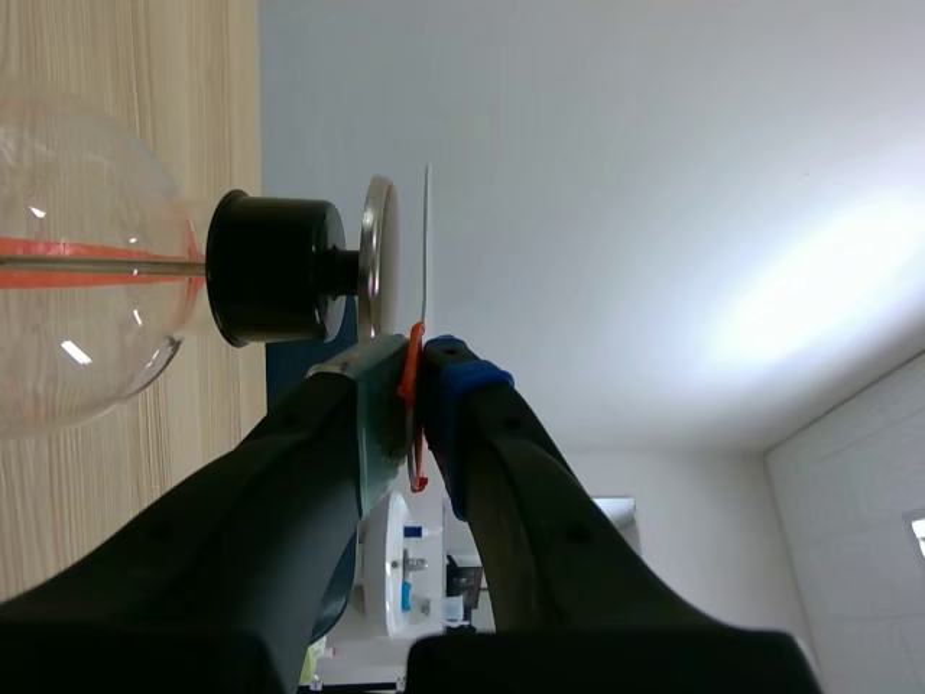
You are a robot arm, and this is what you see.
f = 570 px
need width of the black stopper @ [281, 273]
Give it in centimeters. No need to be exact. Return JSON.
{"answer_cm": 4}

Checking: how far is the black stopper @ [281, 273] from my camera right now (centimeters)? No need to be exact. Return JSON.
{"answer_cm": 14}

